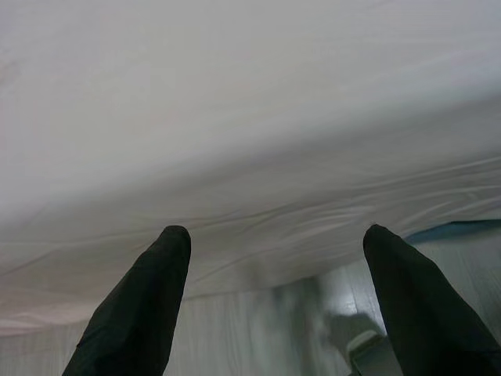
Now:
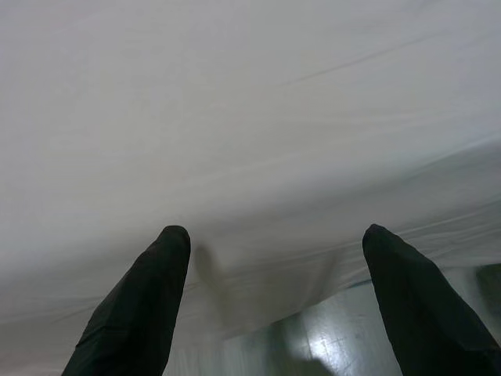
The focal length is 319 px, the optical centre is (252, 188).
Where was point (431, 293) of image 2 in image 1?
on the gripper
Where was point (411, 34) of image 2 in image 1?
out of view
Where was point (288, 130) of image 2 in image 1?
[382, 29]
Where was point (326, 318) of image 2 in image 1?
hidden
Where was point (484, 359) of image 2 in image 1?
on the gripper
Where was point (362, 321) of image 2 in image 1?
hidden
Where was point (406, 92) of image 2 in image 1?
out of view
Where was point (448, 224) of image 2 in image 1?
out of view
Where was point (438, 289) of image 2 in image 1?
on the gripper
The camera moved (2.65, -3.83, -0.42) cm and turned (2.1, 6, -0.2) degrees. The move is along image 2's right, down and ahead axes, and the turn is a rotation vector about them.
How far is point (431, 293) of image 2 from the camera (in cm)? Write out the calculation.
Same point in image 1: it moves with the camera, so can't triangulate
Estimated depth ≈ 6.8 cm
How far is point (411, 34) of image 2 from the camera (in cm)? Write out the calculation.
Same point in image 1: out of view, so can't triangulate
Estimated depth ≈ 16.7 cm
